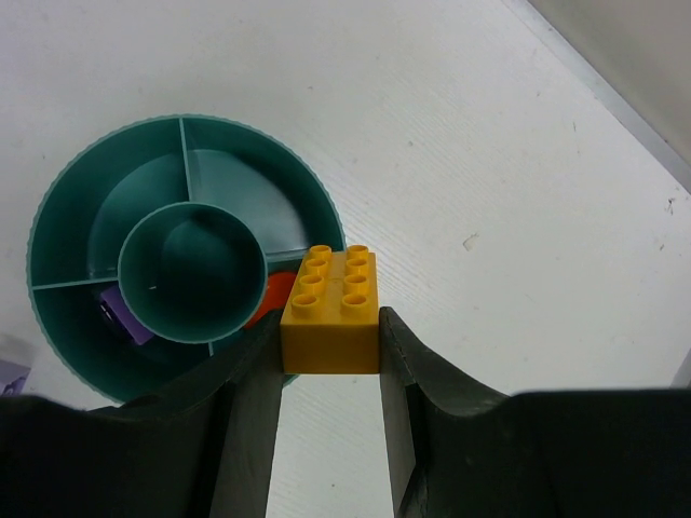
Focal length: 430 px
**Imagine the robot picked up the central cup and placed it at the small orange-yellow square plastic brick near (329, 323). Would it have moved the object closer to the camera or farther from the camera?**
closer

**Is the small orange-yellow square plastic brick near (329, 323) sitting left or right of the central cup in the photo?**
right

**Which horizontal direction does the round teal plastic divided dish near (164, 173) take toward the small orange-yellow square plastic brick near (329, 323) in this image, right or left?**
right

